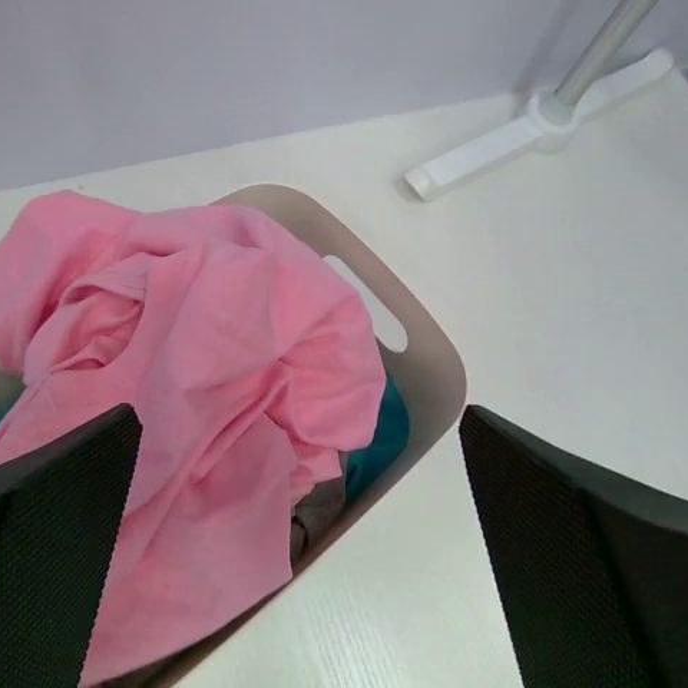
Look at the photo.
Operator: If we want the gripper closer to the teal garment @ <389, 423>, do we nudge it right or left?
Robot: Right
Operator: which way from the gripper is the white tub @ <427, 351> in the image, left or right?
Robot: Right
